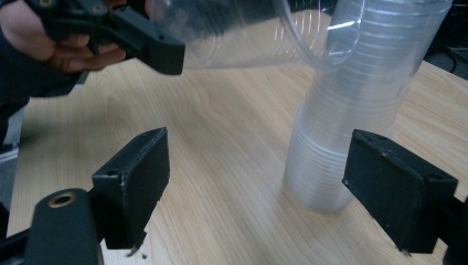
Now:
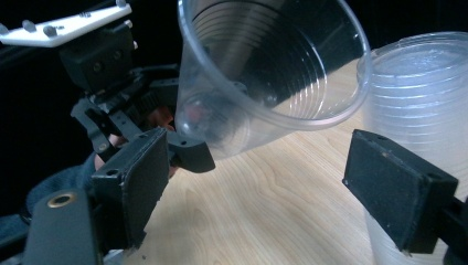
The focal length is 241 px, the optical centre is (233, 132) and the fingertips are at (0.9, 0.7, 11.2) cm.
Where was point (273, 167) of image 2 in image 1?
[209, 91]
